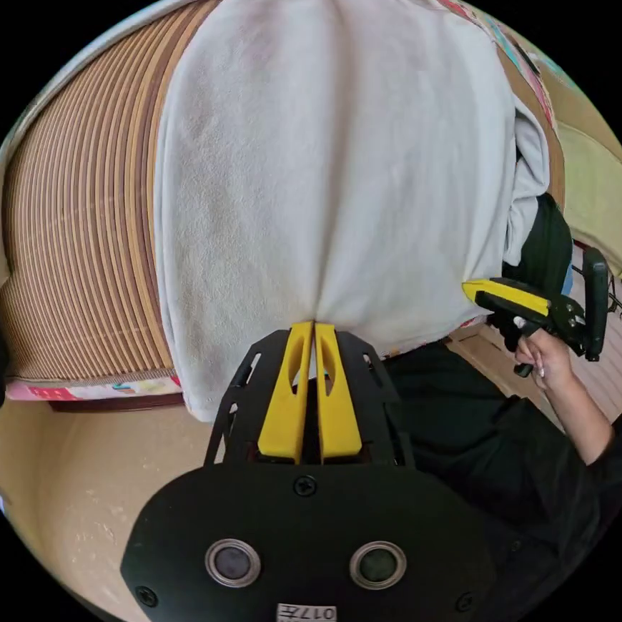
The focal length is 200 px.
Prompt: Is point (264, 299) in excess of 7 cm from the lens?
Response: Yes.

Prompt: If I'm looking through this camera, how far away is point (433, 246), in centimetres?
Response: Approximately 17.8 cm.

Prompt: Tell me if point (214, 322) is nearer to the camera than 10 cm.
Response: No.

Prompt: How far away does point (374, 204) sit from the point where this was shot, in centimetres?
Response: Looks like 14.0 cm.

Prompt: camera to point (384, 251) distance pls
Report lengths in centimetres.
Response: The camera is 16.1 cm from point (384, 251).

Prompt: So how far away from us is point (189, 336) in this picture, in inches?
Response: Looks like 4.9 in.

